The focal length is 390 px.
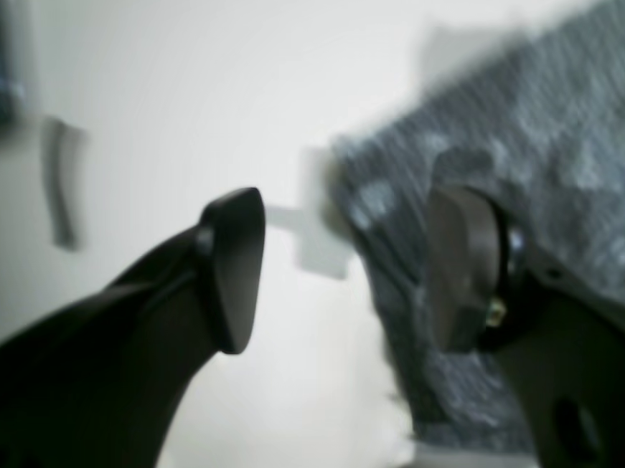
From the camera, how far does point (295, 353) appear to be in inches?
9.06

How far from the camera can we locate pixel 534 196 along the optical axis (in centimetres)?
14.0

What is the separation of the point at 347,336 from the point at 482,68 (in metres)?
0.140

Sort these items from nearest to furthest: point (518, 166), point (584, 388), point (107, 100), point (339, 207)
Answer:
point (584, 388) < point (518, 166) < point (339, 207) < point (107, 100)

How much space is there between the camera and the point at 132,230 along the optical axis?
320mm

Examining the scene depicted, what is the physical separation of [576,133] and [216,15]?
0.201m

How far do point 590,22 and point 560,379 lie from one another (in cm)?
12.3

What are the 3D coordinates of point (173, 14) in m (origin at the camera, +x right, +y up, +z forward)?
(-0.085, 0.136, 0.255)

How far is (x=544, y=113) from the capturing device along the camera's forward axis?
13.4 centimetres

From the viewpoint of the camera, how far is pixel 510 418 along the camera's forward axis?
0.153 metres

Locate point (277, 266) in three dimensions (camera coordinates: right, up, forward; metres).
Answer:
(-0.019, -0.019, 0.229)

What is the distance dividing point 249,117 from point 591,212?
17.6cm

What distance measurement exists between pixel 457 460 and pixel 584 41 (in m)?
0.182

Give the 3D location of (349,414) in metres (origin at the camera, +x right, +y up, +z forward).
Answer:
(0.021, -0.099, 0.210)

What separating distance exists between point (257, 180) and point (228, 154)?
0.091ft

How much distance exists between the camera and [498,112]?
0.474 feet

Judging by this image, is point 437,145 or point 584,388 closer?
point 584,388

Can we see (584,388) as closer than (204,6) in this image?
Yes

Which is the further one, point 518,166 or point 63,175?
point 63,175

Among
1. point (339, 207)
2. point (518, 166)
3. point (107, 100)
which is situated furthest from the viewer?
point (107, 100)

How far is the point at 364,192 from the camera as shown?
18.2 centimetres

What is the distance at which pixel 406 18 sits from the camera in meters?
0.163

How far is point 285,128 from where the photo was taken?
0.693 feet
